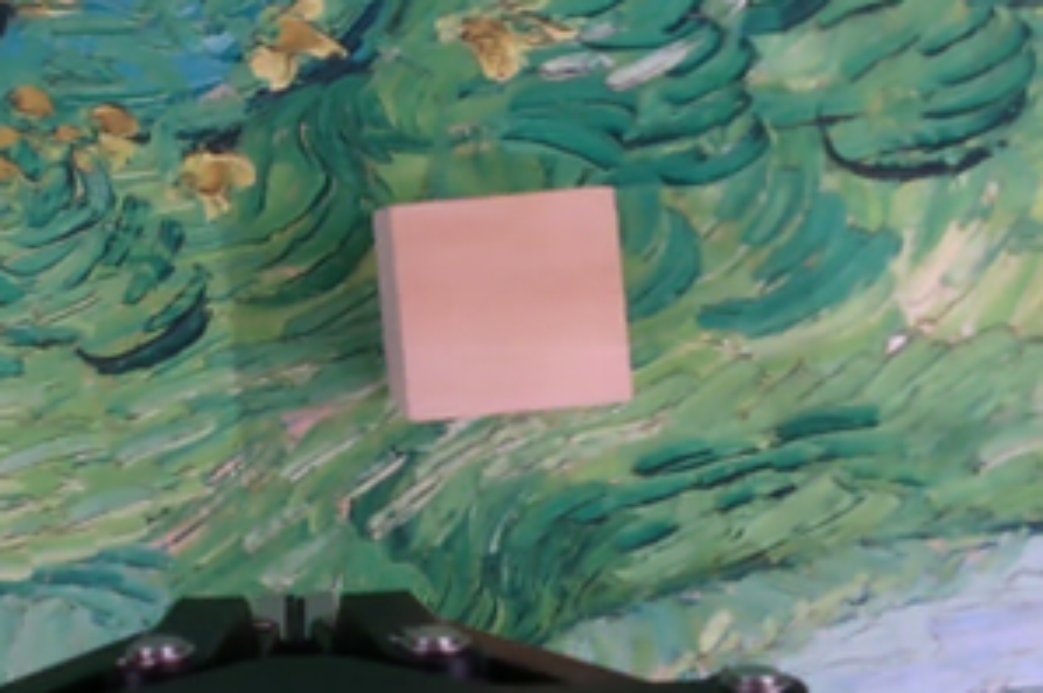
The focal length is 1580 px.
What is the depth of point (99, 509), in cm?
47.5
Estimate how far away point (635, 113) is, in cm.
48.4
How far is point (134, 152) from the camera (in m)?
0.477
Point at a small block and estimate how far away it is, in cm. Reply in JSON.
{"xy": [498, 264], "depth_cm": 42.3}
